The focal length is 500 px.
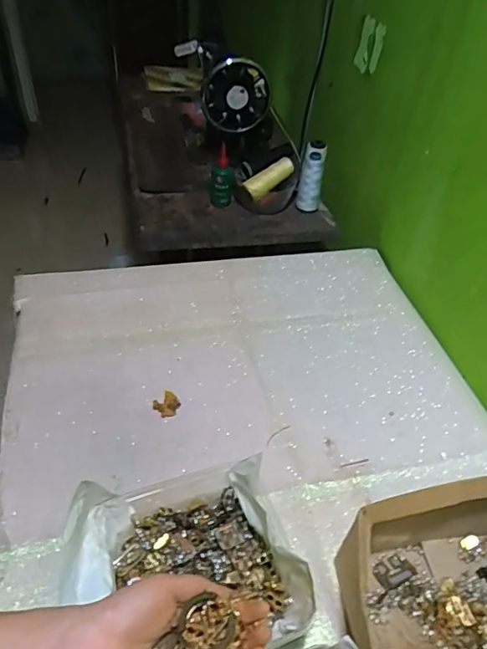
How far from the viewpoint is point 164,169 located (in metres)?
1.097

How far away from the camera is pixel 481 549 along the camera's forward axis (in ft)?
1.668

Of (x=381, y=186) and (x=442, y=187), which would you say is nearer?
(x=442, y=187)

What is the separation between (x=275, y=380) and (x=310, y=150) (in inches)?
17.95

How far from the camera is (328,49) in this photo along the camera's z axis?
0.920 m

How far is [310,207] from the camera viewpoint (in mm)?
963

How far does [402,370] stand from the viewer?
2.261 ft

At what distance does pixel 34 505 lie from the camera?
522 millimetres

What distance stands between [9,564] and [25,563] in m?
0.014

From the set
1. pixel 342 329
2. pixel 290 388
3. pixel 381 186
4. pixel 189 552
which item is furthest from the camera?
pixel 381 186

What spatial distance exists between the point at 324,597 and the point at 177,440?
229 mm

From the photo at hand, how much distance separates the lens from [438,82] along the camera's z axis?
67.1 centimetres

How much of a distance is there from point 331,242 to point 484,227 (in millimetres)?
317

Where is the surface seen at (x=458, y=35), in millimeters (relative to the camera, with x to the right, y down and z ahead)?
(270, -363, 622)

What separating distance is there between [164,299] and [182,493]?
35.0 cm

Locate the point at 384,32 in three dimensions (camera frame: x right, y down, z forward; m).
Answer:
(0.225, -0.467, 0.790)

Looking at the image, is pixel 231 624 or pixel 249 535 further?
pixel 249 535

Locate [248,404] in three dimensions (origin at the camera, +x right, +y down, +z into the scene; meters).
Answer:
(0.006, 0.102, 0.632)

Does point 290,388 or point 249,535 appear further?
point 290,388

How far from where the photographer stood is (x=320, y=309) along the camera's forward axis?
2.488ft

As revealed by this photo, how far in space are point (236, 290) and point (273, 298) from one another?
6.1 cm

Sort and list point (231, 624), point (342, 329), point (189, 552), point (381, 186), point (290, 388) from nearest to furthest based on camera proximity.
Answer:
point (231, 624) < point (189, 552) < point (290, 388) < point (342, 329) < point (381, 186)

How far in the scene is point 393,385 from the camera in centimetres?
66.7
